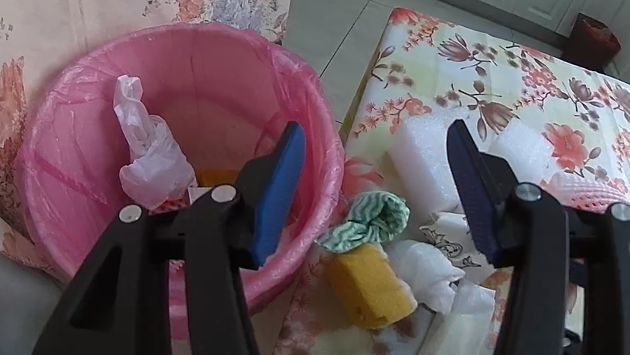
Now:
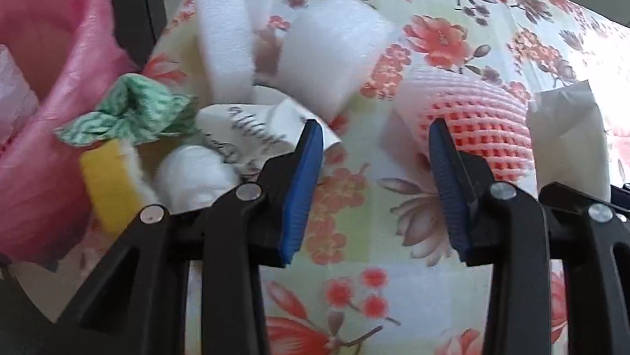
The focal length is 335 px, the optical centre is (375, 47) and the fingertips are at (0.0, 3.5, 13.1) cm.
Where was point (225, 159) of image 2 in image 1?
[447, 254]
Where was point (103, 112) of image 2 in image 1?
[355, 221]
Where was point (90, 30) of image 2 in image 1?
[337, 155]
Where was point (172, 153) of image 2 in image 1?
[398, 249]
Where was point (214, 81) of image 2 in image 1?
[434, 194]
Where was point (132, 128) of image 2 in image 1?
[380, 234]
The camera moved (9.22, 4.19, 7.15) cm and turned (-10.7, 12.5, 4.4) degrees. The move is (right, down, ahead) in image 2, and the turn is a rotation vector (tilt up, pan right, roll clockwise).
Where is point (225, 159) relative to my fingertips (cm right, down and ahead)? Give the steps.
In image 1: (447, 254)
Lens distortion: too large to triangulate
Estimated depth ≈ 16.6 cm
Right of the camera ≈ -8.4 cm
Down from the camera ≈ 6.2 cm
Offset = (right, down, depth) - fingertips = (-8.4, 6.2, 16.6) - (0.0, 3.5, 13.1) = (-8.4, 2.7, 3.5) cm
Between the fingers? no
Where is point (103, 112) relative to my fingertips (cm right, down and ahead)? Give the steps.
In image 1: (355, 221)
Lens distortion: too large to triangulate
Estimated depth ≈ 12.9 cm
Right of the camera ≈ -14.2 cm
Down from the camera ≈ 3.4 cm
Offset = (right, down, depth) - fingertips = (-14.2, 3.4, 12.9) - (0.0, 3.5, 13.1) = (-14.2, -0.1, -0.2) cm
Between the fingers? no
